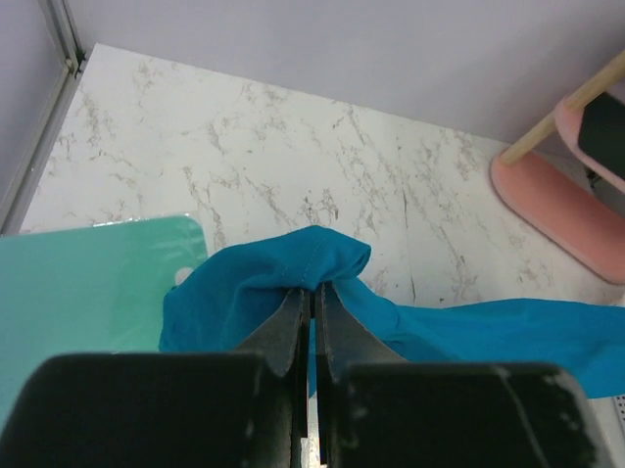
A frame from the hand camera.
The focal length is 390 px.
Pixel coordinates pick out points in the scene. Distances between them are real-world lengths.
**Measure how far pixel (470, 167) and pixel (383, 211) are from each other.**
10.2 inches.

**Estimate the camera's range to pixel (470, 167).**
32.0 inches.

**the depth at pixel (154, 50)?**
27.1 inches.

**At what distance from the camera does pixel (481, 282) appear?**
27.2 inches.

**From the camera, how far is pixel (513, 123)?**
32.8 inches.

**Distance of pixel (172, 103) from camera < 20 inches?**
No.

